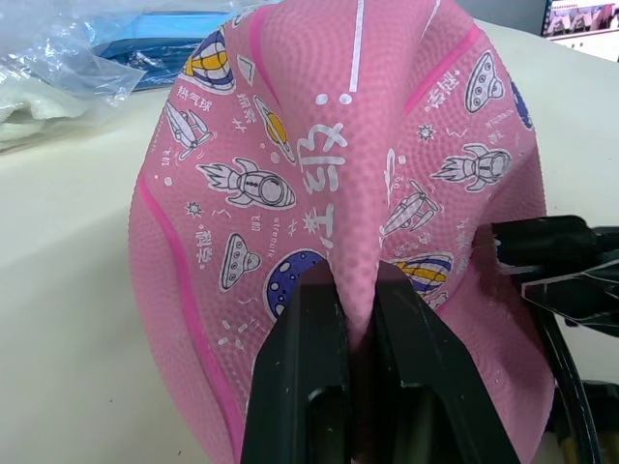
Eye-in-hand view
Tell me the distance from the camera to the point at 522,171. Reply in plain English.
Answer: Around 12.8 cm.
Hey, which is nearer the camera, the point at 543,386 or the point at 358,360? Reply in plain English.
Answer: Looks like the point at 358,360.
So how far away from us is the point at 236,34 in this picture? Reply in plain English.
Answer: The point at 236,34 sits about 10.9 cm away.
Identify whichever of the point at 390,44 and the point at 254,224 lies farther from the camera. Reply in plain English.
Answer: The point at 254,224 is the more distant one.
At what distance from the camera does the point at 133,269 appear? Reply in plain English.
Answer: About 13.4 cm.
